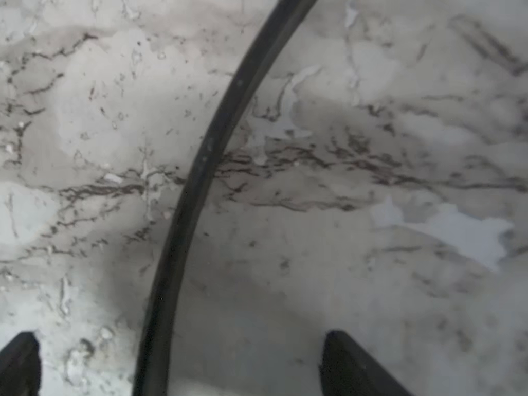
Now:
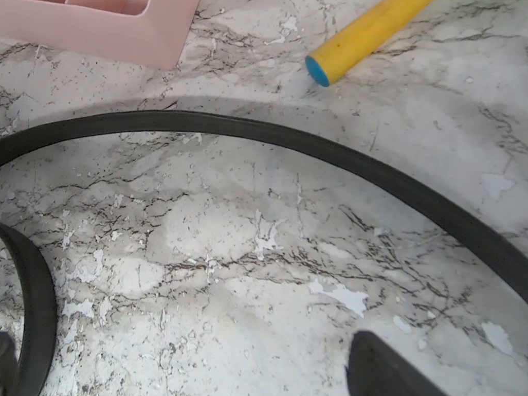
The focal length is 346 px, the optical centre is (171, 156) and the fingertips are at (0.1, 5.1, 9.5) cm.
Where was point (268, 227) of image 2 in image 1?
[277, 89]
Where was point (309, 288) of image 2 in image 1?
[371, 218]
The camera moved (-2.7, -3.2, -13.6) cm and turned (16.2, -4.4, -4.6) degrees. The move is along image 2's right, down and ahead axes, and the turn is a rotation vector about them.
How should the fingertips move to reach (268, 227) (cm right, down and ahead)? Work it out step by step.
Match in image 1: (277, 89)
Lens distortion: small
Corrected for the turn = (277, 89) rotated by (-16.2, 4.4, 4.6) degrees = (307, 197)
Shift in x = 307 − 268 = 39 px
Pixels from centre = 307 − 171 = 136 px
Depth = (focal length × move right − pixels from centre × move ahead) ÷ shift = (346 × (-2.7) − 136 × (-13.6)) ÷ 39 = (-934.2 − (-1849.6)) ÷ 39 = 915.4 ÷ 39 = 23.5 cm
Right of the camera ≈ 6.6 cm
Down from the camera ≈ 4.5 cm
From the fingertips = (right, down, depth) − fingertips = (6.6, 4.5, 23.5) − (0.1, 5.1, 9.5) = (6.5, -0.6, 14.0) cm
Is that point where the fingertips would close? no
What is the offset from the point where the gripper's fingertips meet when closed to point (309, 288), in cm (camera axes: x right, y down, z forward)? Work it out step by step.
Match in image 1: (371, 218)
Lens distortion: small
Corrected for the turn = (371, 218) rotated by (-16.2, 4.4, 4.6) degrees = (422, 355)
Shift in x = 422 − 309 = 113 px
Pixels from centre = 422 − 171 = 251 px
Depth = (focal length × move right − pixels from centre × move ahead) ÷ shift = (346 × (-2.7) − 251 × (-13.6)) ÷ 113 = (-934.2 − (-3413.6)) ÷ 113 = 2479.4 ÷ 113 = 21.9 cm
Right of the camera ≈ 8.7 cm
Down from the camera ≈ 7.8 cm
From the fingertips = (right, down, depth) − fingertips = (8.7, 7.8, 21.9) − (0.1, 5.1, 9.5) = (8.6, 2.7, 12.4) cm
Is that point where the fingertips would close? no
